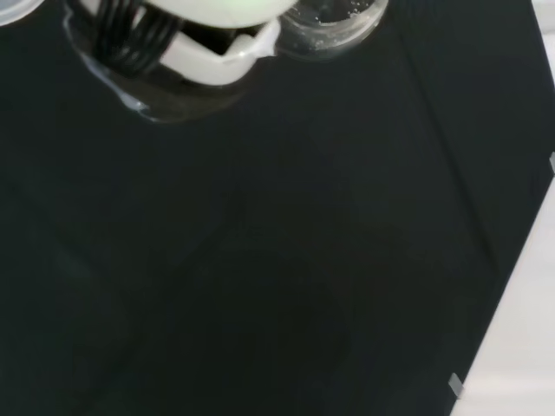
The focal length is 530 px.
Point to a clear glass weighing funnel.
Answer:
[334, 21]

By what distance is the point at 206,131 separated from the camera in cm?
42.4

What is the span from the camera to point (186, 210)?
417 mm

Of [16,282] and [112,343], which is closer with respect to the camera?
[16,282]

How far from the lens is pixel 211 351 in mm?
447

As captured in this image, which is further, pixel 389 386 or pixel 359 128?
pixel 389 386

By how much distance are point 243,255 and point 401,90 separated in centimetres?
28.1

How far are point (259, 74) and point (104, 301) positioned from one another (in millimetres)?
225

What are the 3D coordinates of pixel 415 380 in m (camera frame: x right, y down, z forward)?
(0.173, 0.220, 0.680)

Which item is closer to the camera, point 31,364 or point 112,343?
point 31,364

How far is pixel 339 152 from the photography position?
53.9cm

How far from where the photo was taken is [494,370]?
0.76m

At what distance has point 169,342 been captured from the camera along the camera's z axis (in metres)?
0.42

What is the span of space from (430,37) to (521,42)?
0.840ft

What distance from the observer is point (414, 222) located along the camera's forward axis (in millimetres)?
646

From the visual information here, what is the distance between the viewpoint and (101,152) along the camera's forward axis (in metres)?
0.36

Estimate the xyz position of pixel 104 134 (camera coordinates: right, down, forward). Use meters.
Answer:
(-0.120, -0.051, 0.366)

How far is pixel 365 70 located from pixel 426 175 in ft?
0.56
